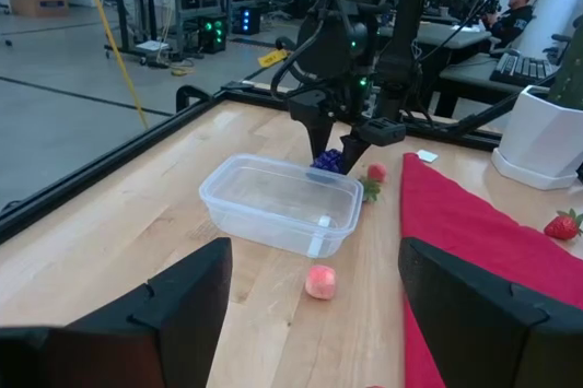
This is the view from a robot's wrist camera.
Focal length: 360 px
The span of the small pinkish fruit from edge to edge is 27 mm.
